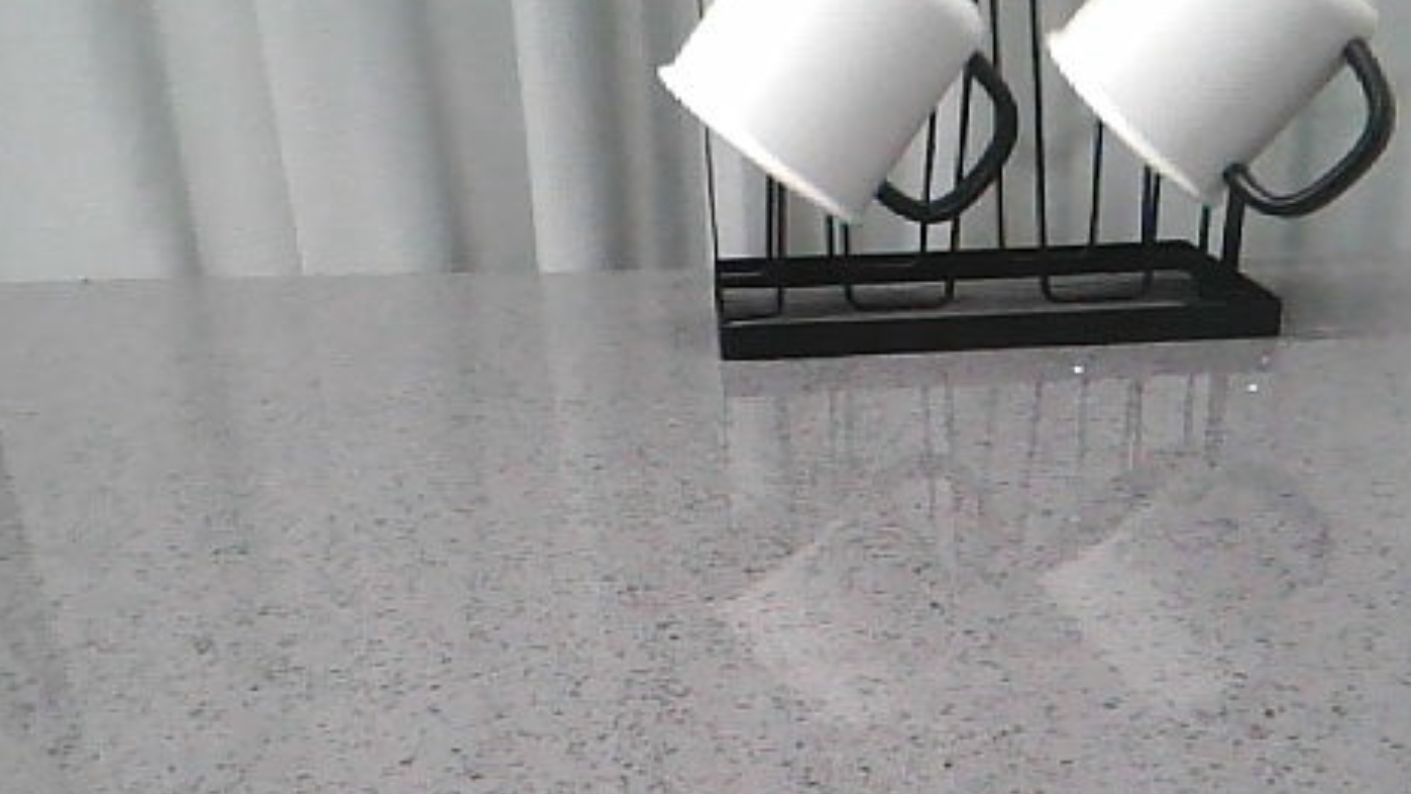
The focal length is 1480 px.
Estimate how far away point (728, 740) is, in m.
0.310
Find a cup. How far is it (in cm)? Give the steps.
Pixel: (1194, 59)
Edges: (1076, 87), (1388, 87)
Apparent span = 1388 - 1076 = 312 px
Physical span ~ 10.9 cm
Depth = focal length * physical span / apparent span = 1480 * 10.9 / 312 = 51.7 cm
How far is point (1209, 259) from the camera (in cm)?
67.0
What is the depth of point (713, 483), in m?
0.459
